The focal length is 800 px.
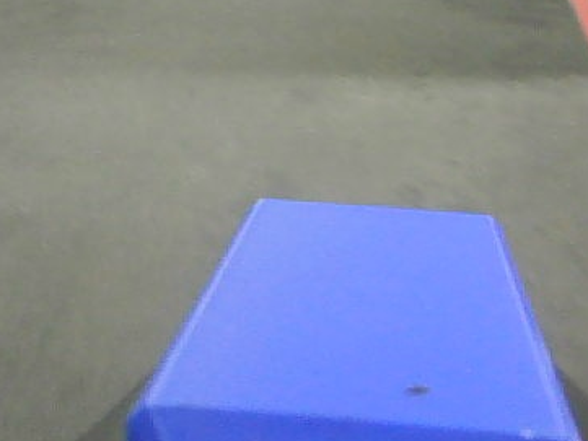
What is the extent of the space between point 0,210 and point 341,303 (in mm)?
528

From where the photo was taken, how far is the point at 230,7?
3.023 ft

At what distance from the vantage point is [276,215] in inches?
5.72

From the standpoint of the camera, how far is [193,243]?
55.6 cm

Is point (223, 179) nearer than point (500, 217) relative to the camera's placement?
No

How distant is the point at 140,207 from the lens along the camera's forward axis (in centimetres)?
59.4

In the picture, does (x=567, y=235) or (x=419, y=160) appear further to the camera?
(x=419, y=160)

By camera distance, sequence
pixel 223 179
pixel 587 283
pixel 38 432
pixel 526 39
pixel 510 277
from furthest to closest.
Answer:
pixel 526 39 → pixel 223 179 → pixel 587 283 → pixel 38 432 → pixel 510 277

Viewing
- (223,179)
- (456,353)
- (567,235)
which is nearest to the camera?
(456,353)

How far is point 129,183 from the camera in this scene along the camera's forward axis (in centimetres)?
62.1

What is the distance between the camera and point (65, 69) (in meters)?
0.787

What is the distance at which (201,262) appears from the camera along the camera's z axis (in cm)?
53.9

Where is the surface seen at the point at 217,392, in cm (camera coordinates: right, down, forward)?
(-0.8, 1.9, 8.9)

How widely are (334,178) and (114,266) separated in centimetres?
18.1

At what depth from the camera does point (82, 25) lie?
2.882 feet

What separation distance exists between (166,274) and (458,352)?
0.445 metres

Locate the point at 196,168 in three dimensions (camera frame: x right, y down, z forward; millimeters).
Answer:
(-75, -41, 636)

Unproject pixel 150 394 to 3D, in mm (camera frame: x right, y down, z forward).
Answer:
(-15, 19, 89)

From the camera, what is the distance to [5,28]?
87.1 centimetres

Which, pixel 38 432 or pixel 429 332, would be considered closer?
pixel 429 332

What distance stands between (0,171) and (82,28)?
286mm

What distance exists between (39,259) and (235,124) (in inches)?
8.53

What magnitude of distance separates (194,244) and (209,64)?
29.6 centimetres
